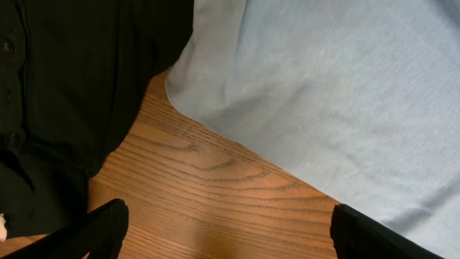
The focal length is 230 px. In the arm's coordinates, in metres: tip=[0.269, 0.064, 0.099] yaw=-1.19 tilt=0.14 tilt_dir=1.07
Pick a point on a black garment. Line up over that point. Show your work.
Black garment: at (87, 49)
Spot straight below the gripper: (241, 125)
Error right in the image ≈ -0.116 m
Error up in the image ≈ 0.060 m
Image right, in the arm's axes = (cos(yaw), sin(yaw)) = (cos(-1.19), sin(-1.19)) = (0.372, -0.928)
Image up, in the arm's axes = (-sin(yaw), cos(yaw)) = (0.928, 0.372)
Move = error right × image right + error up × image up = -0.116 × (0.372, -0.928) + 0.060 × (0.928, 0.372) = (0.013, 0.130) m
New position = tip + move = (0.269, 0.064) + (0.013, 0.130) = (0.282, 0.194) m
Length of the move = √(0.013² + 0.130²) = 0.131 m
Lined up before moving (within 0.02 m)? 0.131 ≥ 0.02, so no
